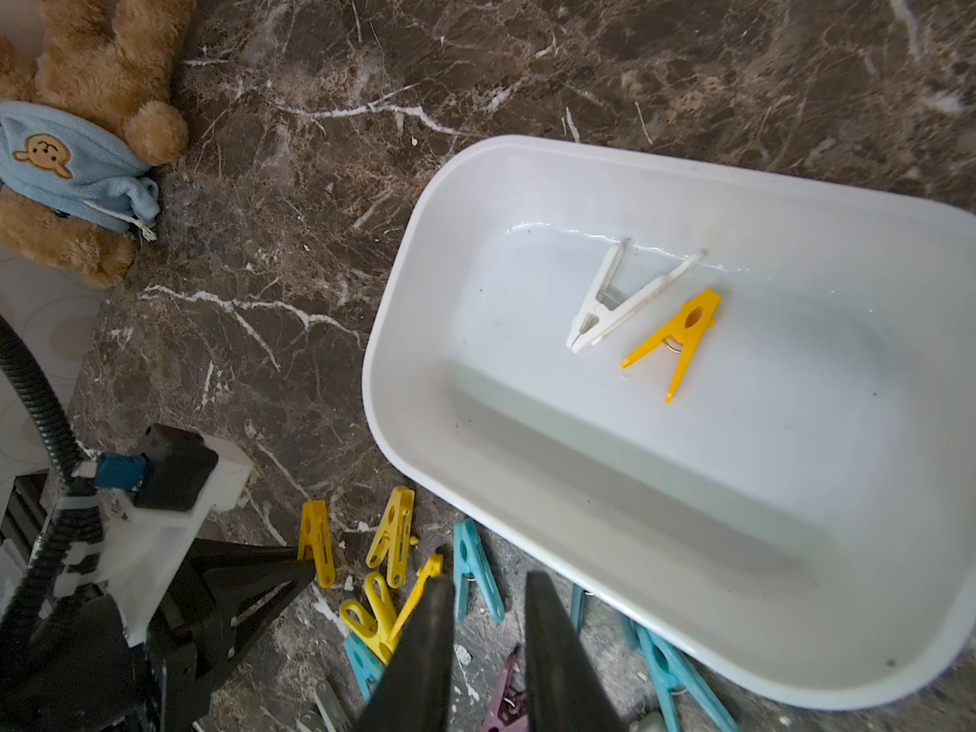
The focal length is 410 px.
Input: Which of right or left would make the claim 'the white clothespin seen at (602, 310) isn't on the gripper's ___' a lie, judging by the camera view?
Output: Right.
Input: If the gripper must move toward the white clothespin seen at (602, 310), should it shift right or left in this view?
Output: Right.
